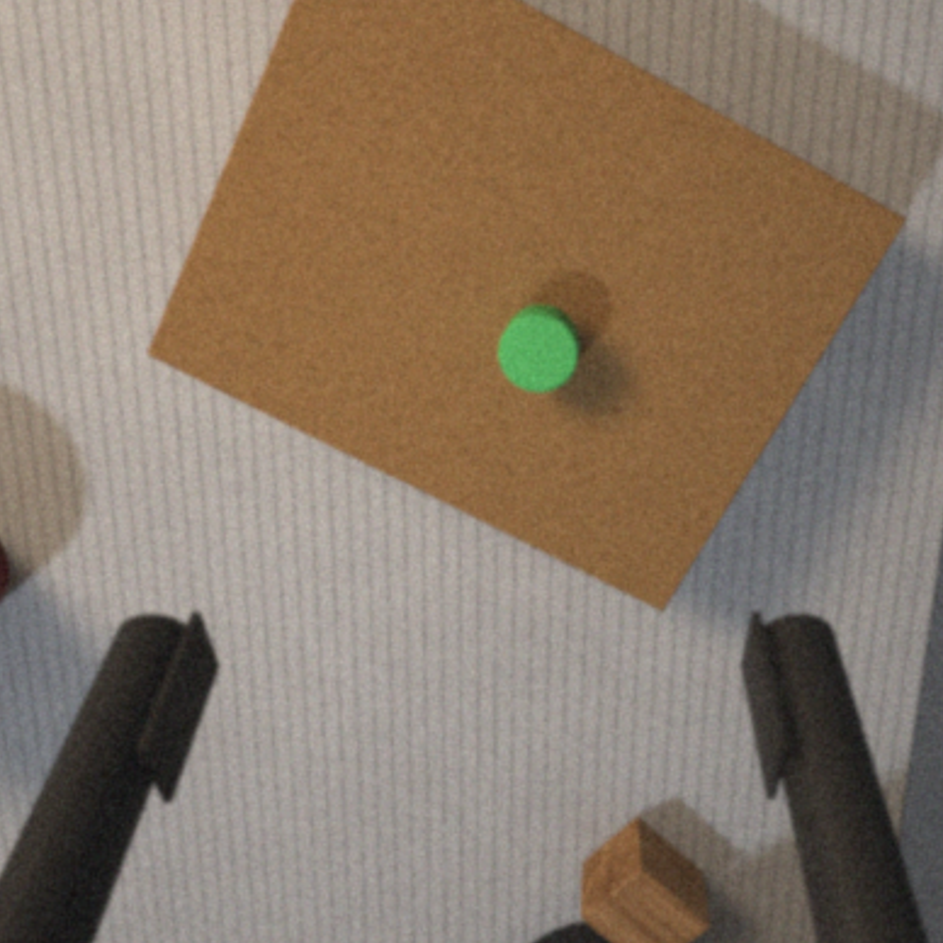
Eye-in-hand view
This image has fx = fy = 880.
how far is the cylinder in front of gripper along the direction its pointing
Use cm. Use a full sentence. -> In the pointing direction, the distance still to close between the jaws and the cylinder is 16.0 cm.
Check the distance from my fingertips to the block at (x=642, y=895). Use cm. Use a full sentence. -> The distance separating the block at (x=642, y=895) from the fingertips is 33.5 cm.
How far off are the gripper fingertips from the box at (x=484, y=210) (cm)? Use a full sentence. -> The gap from the gripper tips to the box at (x=484, y=210) is around 20.0 cm.
In this image, how far are the gripper's fingertips from point (x=548, y=88) (cm)? Tell me briefly. -> Point (x=548, y=88) sits 21.3 cm from the gripper's fingertips.
